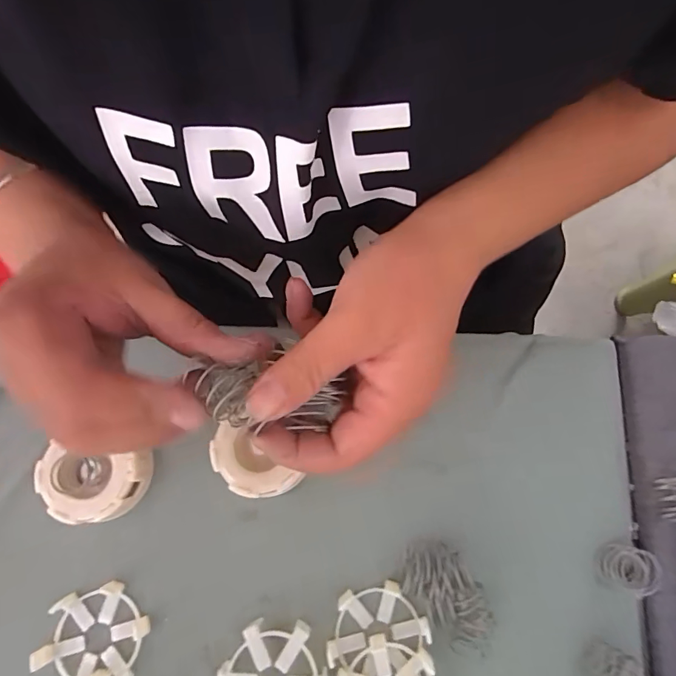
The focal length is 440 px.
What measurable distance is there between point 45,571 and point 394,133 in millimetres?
327

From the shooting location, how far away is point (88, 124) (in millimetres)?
204

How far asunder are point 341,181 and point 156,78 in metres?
0.090

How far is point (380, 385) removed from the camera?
19.6cm

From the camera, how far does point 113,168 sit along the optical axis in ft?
0.731

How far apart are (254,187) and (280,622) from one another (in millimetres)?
250

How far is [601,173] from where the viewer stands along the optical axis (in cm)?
23.4

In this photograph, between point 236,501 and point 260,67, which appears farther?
point 236,501

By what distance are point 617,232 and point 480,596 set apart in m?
1.124

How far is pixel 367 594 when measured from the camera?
0.879 ft

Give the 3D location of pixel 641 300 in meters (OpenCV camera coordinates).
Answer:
(0.687, -0.086, 0.945)

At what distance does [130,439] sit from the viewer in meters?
0.183

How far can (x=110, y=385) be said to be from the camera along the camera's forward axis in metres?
0.168

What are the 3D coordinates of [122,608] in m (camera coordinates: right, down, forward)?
(-0.130, 0.164, 0.274)

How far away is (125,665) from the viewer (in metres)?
0.264

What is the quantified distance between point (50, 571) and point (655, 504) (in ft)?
1.231

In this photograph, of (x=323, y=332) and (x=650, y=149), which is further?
(x=650, y=149)

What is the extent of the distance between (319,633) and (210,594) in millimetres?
70

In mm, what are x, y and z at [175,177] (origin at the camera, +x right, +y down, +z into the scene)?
(-79, -79, 217)

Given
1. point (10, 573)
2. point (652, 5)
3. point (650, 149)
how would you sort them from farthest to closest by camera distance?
1. point (10, 573)
2. point (650, 149)
3. point (652, 5)

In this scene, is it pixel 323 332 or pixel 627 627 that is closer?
pixel 323 332

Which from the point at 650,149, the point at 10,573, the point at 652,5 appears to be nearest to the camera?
the point at 652,5

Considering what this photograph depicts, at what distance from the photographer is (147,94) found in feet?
0.619
